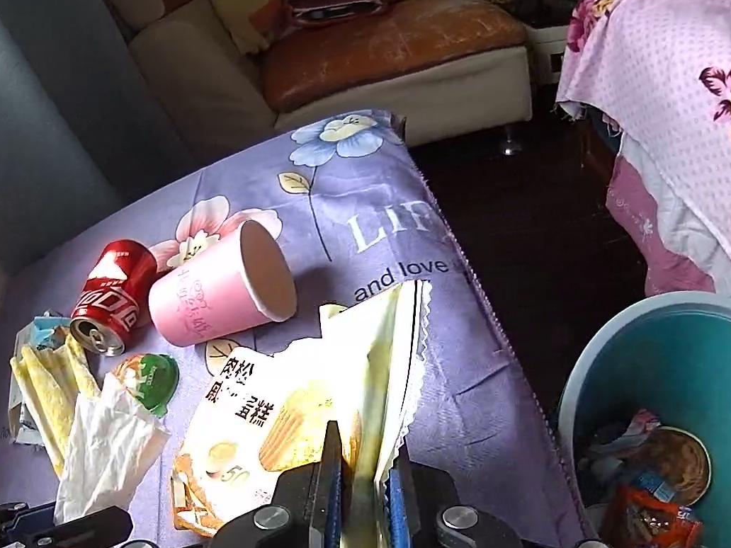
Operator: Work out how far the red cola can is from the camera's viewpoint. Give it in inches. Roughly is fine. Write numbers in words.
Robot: twelve inches
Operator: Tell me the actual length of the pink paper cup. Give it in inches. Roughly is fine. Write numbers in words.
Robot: four inches
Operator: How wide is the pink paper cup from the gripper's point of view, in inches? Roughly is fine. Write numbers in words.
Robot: two inches
